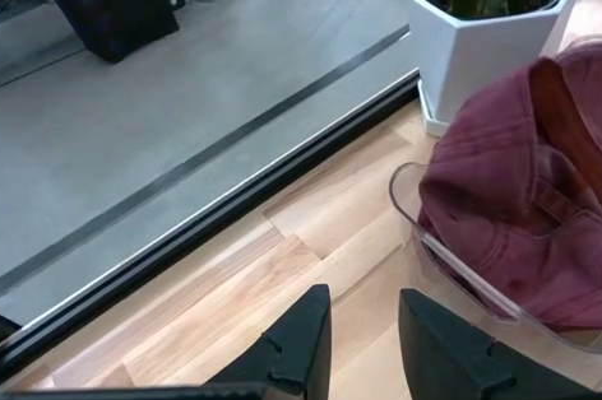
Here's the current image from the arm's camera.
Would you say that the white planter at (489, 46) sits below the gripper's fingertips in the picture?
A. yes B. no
B.
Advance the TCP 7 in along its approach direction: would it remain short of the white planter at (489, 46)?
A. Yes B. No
A.
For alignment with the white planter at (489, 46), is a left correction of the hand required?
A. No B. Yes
A.
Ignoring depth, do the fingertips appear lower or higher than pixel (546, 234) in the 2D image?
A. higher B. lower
B.
